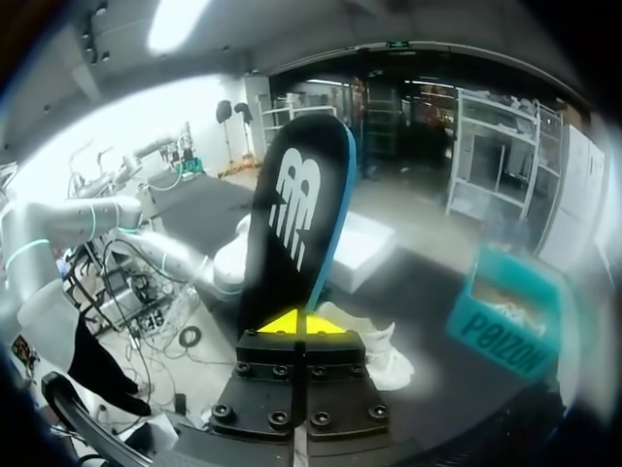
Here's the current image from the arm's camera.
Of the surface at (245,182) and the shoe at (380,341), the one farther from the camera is the surface at (245,182).
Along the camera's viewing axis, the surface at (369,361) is 0.37m out.
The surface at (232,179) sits 4.31m from the camera.
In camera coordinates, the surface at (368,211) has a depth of 2.67m.
